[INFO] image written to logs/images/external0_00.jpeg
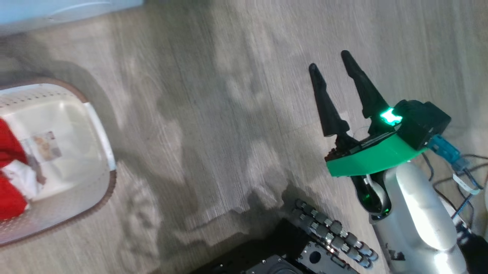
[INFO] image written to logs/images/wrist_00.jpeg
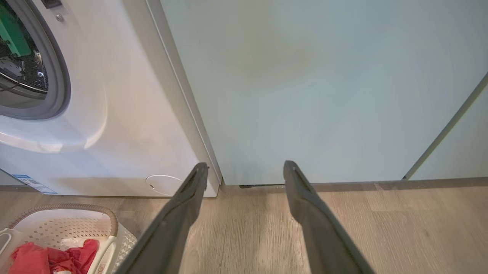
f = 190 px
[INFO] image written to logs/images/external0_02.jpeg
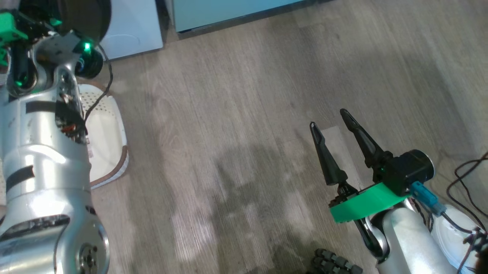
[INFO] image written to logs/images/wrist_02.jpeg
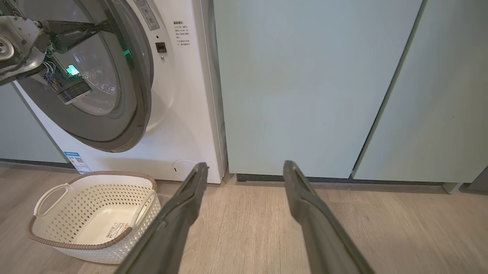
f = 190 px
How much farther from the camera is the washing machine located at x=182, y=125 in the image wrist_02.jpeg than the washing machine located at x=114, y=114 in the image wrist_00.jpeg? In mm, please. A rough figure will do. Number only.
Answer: 247
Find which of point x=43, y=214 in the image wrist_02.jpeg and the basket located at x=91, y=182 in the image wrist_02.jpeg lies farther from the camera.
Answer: basket located at x=91, y=182 in the image wrist_02.jpeg
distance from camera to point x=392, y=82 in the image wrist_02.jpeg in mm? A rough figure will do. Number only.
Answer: 435
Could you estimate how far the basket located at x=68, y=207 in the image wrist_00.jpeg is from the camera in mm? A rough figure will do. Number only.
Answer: 402
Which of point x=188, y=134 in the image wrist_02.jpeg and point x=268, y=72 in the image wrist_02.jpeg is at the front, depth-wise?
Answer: point x=268, y=72 in the image wrist_02.jpeg
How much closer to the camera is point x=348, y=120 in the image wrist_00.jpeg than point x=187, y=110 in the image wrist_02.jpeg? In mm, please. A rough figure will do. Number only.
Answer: 217
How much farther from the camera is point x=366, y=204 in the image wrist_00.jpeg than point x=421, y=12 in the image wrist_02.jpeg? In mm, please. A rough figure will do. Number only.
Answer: 130
